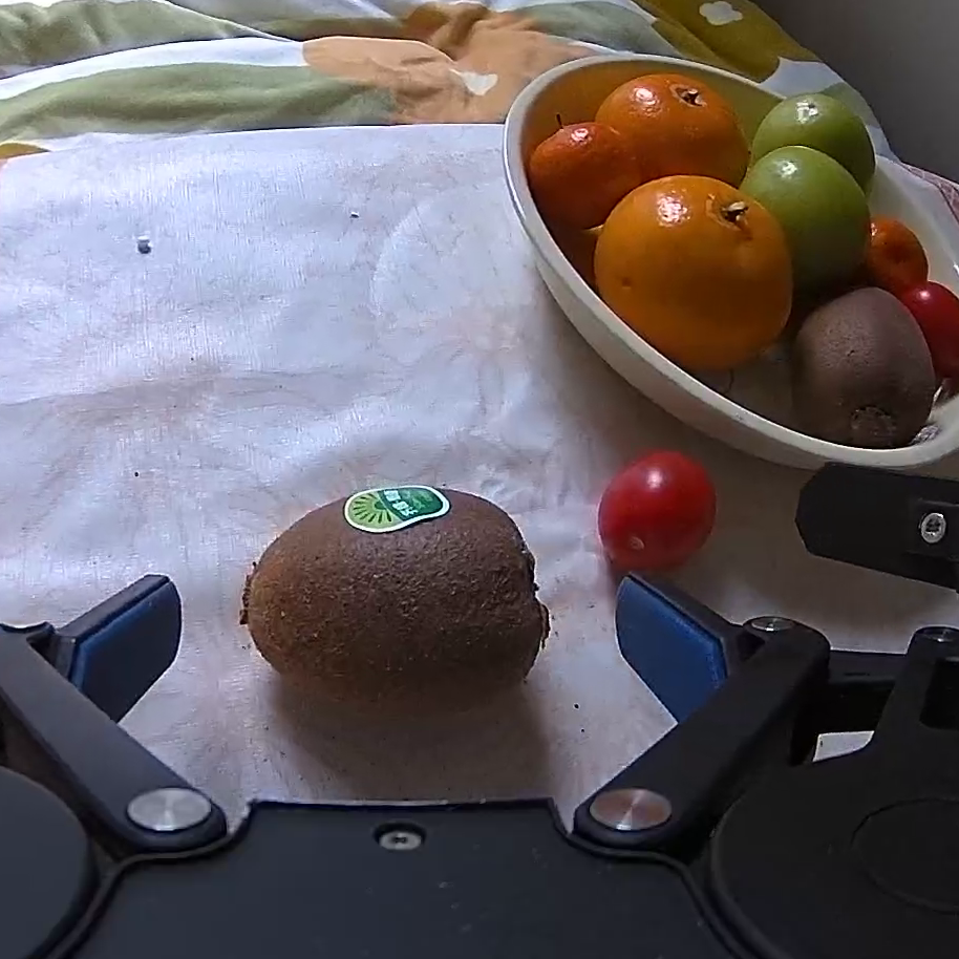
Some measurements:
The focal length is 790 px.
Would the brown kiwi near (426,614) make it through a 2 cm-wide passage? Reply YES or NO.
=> NO
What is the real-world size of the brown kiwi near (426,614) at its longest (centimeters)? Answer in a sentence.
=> In the real world, the longest dimension of the brown kiwi near (426,614) is about 6.1 cm.
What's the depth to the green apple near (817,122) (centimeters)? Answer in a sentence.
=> The distance between the lens and the green apple near (817,122) is 25.9 cm.
